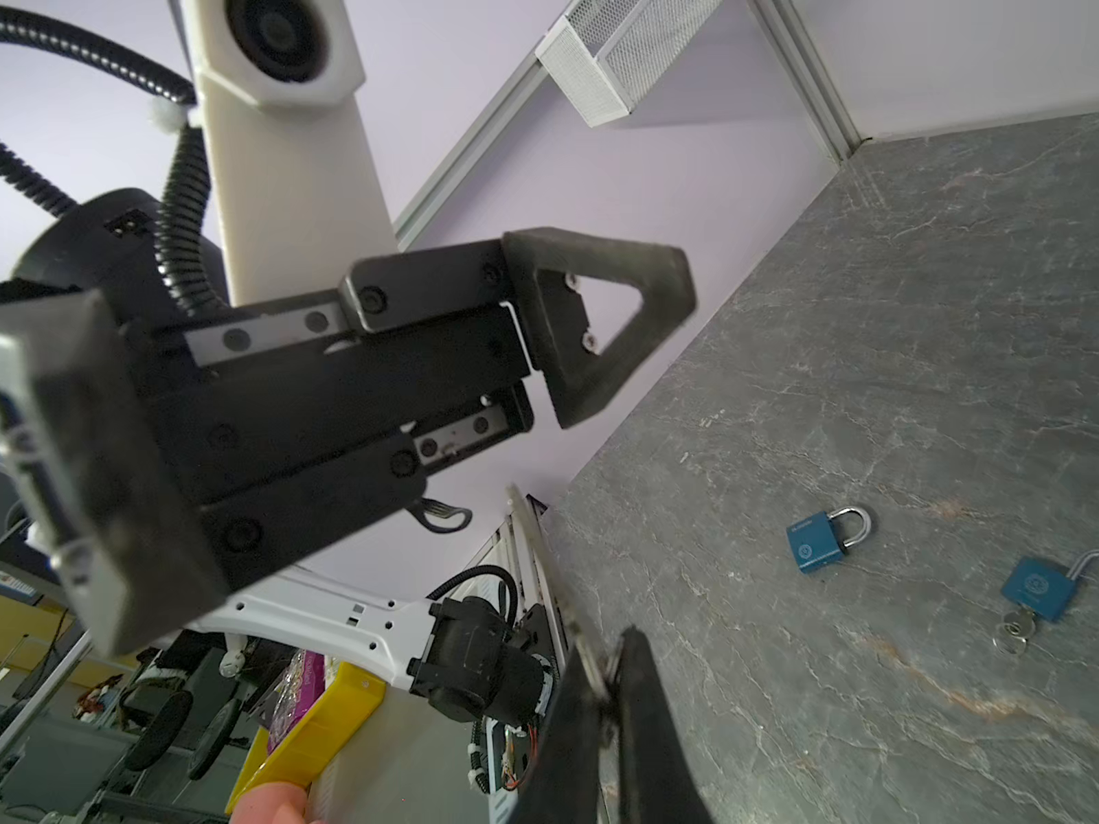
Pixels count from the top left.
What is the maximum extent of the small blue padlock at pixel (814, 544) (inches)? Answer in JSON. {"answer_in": 2.5}
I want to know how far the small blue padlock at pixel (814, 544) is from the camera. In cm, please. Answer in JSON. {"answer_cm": 36.1}
